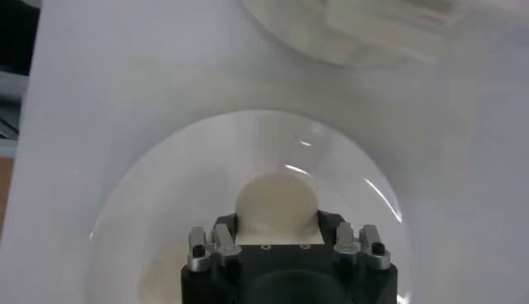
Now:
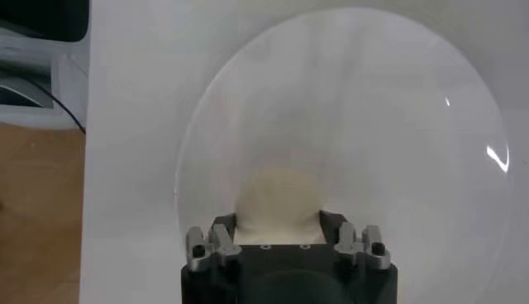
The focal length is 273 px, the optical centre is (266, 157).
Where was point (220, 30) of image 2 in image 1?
[146, 118]
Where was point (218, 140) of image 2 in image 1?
[133, 221]
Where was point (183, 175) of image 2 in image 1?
[94, 254]
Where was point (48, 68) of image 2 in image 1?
[20, 100]
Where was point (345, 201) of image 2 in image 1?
hidden
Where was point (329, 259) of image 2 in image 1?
on the gripper
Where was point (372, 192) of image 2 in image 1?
hidden
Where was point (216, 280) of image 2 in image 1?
on the gripper
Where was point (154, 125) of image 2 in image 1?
[75, 202]
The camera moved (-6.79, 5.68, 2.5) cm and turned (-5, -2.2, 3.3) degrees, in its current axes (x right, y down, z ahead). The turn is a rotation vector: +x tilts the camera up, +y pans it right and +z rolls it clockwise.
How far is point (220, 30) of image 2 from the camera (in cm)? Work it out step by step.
Match in image 1: (146, 118)
Lens distortion: small
With the camera's turn undone = (146, 118) rotated by (5, 2.2, -3.3) degrees = (154, 101)
Disparity in y = 101 − 30 = 71 px
Pixels from centre = 101 − 157 = -56 px
Depth = (focal length × move down − pixels from centre × move ahead) / disparity = (273 × 5.68 − (-56) × 2.5) / 71 = (1550.64 − (-140)) / 71 = 1690.64 / 71 = 23.8 cm
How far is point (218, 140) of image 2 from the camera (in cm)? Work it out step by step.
Match in image 1: (133, 221)
Lens distortion: small
With the camera's turn undone = (133, 221) rotated by (5, 2.2, -3.3) degrees = (151, 202)
Disparity in x = 151 − 218 = -67 px
Pixels from centre = 151 − 266 = -115 px
Depth = (focal length × move right − pixels from centre × move ahead) / disparity = (273 × (-6.79) − (-115) × 2.5) / (-67) = (-1853.67 − (-287.5)) / (-67) = -1566.17 / (-67) = 23.4 cm
